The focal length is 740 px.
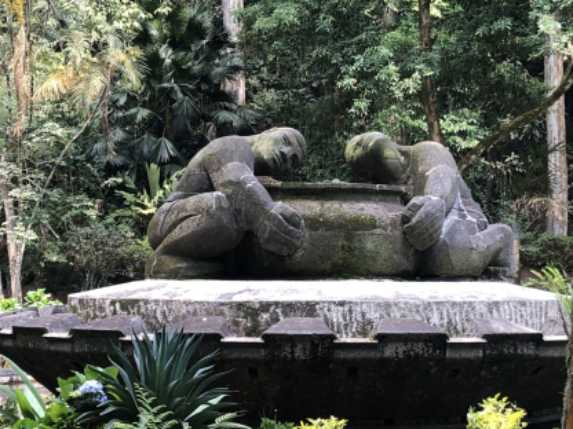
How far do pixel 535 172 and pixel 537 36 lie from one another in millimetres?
6691

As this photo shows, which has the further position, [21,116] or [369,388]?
[21,116]

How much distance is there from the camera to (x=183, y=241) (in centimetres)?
502

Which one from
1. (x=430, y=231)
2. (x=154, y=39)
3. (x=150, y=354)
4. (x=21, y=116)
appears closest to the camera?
(x=150, y=354)

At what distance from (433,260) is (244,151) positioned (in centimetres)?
154

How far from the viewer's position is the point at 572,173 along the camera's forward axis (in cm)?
2148

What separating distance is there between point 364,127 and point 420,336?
1042 cm

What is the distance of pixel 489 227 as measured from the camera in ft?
18.0

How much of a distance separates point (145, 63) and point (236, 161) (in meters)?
13.6

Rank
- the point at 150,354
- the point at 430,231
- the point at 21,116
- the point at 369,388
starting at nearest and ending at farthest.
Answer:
the point at 150,354, the point at 369,388, the point at 430,231, the point at 21,116

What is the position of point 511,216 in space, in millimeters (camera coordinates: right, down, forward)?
(5235, 51, 17262)

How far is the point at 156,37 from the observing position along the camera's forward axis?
19.0 m

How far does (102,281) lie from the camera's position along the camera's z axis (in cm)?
1694

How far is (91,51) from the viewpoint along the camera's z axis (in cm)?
1602

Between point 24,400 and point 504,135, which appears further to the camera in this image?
point 504,135

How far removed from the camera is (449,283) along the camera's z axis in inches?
193

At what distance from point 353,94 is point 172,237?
9395 mm

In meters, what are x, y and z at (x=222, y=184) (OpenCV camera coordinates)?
(-0.43, -0.20, 5.02)

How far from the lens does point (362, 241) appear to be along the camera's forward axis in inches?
198

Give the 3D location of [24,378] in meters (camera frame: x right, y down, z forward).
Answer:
(-1.38, 0.87, 3.89)

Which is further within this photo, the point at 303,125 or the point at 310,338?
the point at 303,125

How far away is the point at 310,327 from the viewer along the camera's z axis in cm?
388

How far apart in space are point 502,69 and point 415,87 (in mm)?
2342
